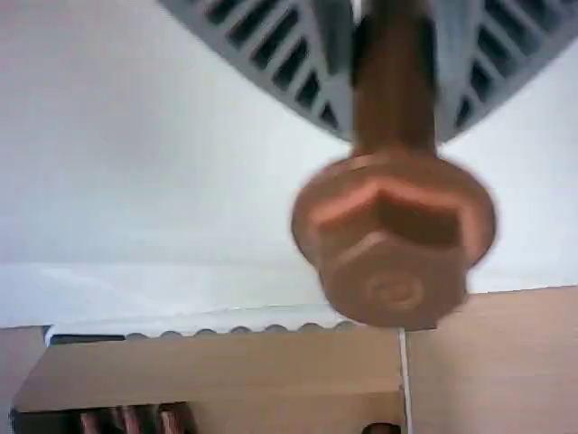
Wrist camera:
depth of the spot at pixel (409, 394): 0.284 m
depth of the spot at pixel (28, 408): 0.262 m
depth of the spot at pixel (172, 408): 0.271 m
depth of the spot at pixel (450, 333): 0.301 m
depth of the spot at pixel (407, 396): 0.283 m
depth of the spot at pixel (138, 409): 0.270 m
